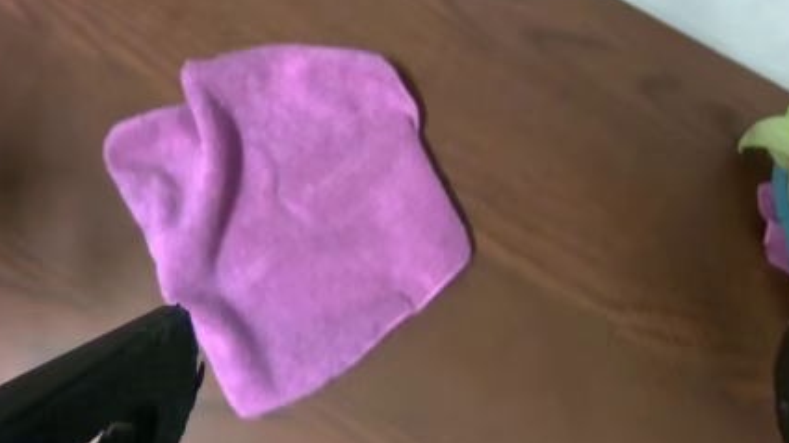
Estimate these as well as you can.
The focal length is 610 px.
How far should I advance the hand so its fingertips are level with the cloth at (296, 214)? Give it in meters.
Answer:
That'd be 0.370 meters.
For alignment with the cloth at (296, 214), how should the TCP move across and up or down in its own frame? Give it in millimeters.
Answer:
Move the gripper 162 millimeters to the left and 197 millimeters down.
